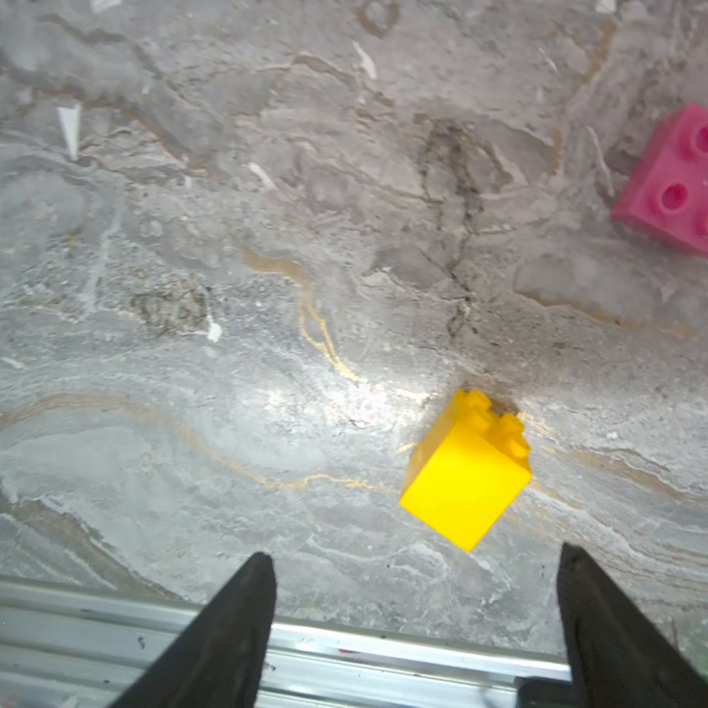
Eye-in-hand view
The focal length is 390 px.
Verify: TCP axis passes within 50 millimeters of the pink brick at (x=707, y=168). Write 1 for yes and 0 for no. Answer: 0
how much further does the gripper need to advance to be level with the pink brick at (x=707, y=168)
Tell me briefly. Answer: 63 millimeters in the pointing direction.
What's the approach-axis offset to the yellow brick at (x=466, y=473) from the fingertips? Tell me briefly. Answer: About 42 millimeters along the axis.
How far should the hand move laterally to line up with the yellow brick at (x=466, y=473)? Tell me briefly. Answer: Best guess: 21 millimeters right.
